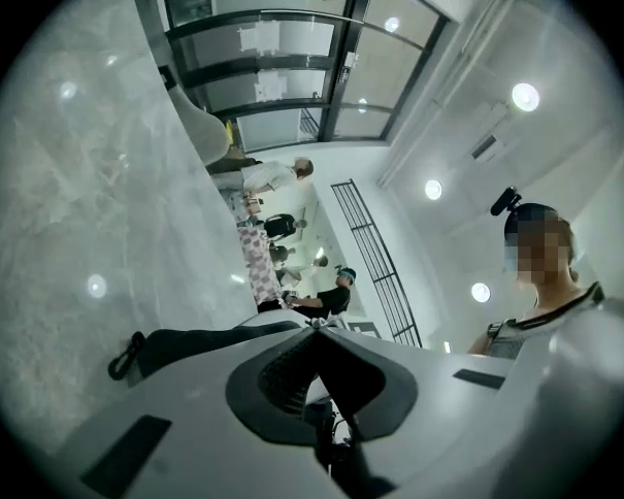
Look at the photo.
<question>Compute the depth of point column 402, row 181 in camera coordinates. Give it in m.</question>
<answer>Approx. 4.062 m</answer>
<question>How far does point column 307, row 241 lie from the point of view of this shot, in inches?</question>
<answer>Approx. 218.4 in</answer>
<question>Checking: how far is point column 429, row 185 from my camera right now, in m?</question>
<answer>Approx. 3.164 m</answer>
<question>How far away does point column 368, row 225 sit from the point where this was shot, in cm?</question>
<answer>Approx. 402.2 cm</answer>
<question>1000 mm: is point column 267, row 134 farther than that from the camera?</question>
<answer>Yes</answer>
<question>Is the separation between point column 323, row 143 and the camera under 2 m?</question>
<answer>No</answer>
